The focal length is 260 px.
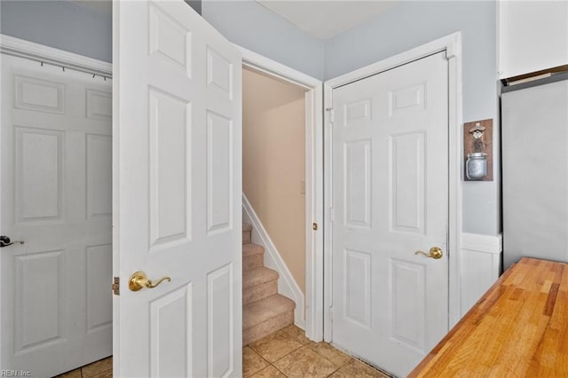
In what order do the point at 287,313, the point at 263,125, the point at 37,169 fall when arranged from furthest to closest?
the point at 263,125 > the point at 287,313 > the point at 37,169

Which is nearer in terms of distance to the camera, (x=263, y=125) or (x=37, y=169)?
(x=37, y=169)

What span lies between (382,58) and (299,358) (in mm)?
2227

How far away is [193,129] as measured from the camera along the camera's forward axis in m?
1.18

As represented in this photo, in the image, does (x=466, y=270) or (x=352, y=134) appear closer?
(x=466, y=270)

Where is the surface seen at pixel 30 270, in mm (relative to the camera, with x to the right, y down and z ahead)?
(-1616, 518, 1652)

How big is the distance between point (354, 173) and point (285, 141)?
91 cm

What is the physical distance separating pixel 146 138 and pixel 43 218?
4.37 feet

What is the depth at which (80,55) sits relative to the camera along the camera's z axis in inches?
69.0

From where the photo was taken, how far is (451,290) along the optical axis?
148 centimetres

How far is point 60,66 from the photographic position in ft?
5.65

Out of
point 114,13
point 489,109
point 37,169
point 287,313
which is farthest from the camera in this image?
point 287,313

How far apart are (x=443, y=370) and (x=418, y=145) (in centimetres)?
134

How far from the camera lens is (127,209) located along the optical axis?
911mm

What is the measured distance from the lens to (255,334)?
2.15m

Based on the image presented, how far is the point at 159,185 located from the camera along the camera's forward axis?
40.5 inches

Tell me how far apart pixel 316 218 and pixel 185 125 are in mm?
1300

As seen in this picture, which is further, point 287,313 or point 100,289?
point 287,313

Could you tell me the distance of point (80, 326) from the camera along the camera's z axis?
1.83m

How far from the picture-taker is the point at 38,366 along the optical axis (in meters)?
1.67

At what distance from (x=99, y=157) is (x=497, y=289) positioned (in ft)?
7.83

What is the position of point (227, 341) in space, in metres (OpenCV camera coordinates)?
(-0.31, 0.83, 1.42)

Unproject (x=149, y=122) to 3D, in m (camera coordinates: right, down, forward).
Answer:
(-0.51, -0.26, 0.99)
